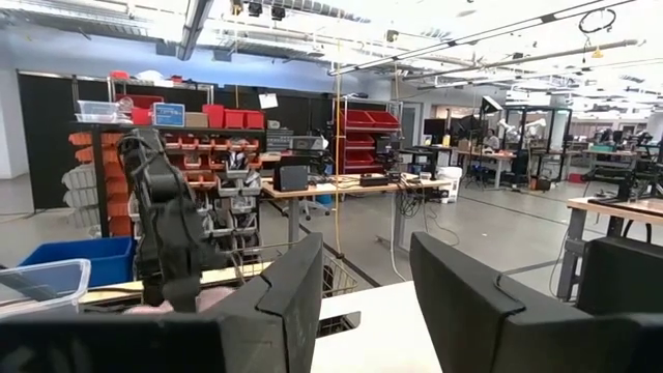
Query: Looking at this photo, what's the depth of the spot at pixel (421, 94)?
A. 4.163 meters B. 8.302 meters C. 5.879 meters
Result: C
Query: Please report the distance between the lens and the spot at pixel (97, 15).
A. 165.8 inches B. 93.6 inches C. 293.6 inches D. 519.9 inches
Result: A
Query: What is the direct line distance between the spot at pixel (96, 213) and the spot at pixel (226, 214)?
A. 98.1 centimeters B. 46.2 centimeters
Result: A
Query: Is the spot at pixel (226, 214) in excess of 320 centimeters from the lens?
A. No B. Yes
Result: A
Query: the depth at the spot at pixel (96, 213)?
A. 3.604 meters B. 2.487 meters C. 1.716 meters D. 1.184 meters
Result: B
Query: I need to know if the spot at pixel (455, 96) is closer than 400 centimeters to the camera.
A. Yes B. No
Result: B
